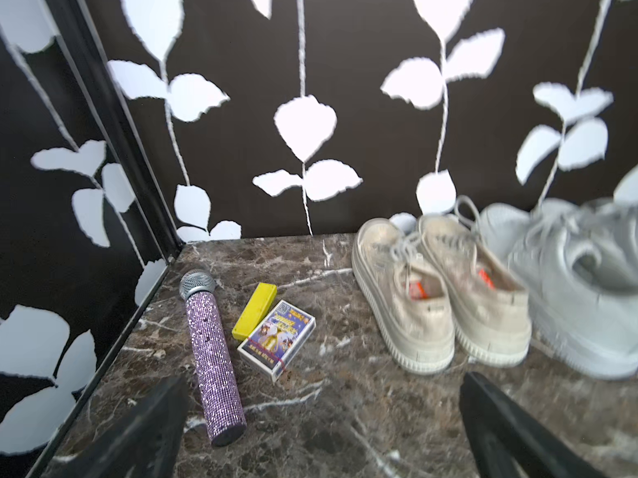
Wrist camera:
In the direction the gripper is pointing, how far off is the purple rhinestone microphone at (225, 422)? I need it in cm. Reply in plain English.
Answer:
9.8 cm in the pointing direction.
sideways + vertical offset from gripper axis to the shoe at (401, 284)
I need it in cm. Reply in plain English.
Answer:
It's 10.1 cm right and 12.3 cm down.
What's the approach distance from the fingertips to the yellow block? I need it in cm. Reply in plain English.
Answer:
About 27.2 cm along the axis.
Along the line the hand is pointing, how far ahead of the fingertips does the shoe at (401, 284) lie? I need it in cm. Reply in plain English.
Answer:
Approx. 21.2 cm.
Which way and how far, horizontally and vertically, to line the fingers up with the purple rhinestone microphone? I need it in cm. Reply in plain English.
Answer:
I'd say 9.0 cm left and 19.0 cm down.
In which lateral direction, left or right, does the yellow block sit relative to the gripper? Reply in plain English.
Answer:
The yellow block? left.
